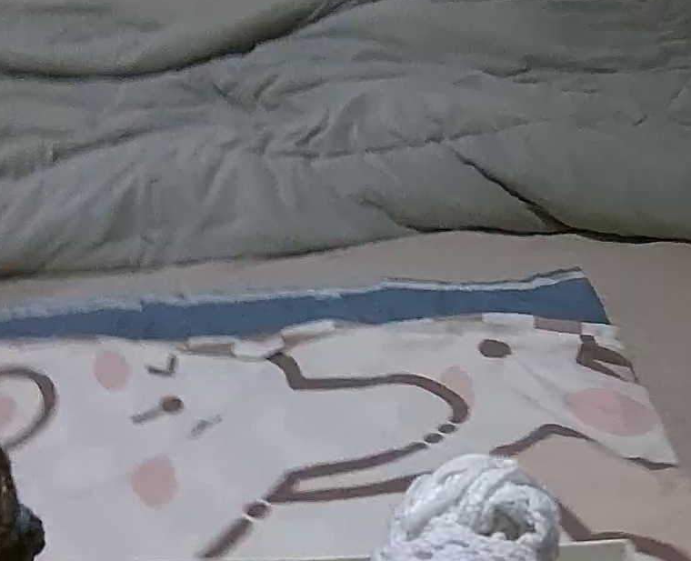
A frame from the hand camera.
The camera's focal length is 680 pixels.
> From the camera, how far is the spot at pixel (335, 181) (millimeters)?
Roughly 719 mm.
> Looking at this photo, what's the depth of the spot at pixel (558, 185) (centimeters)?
The camera is 70.7 cm from the spot at pixel (558, 185).
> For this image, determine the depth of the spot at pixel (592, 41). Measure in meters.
I'd estimate 0.898 m.
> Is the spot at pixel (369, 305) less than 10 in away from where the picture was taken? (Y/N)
N.
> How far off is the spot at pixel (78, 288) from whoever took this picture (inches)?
Looks like 26.7 in.
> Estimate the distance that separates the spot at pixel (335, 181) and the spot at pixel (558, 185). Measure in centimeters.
Estimated: 23.7 cm.
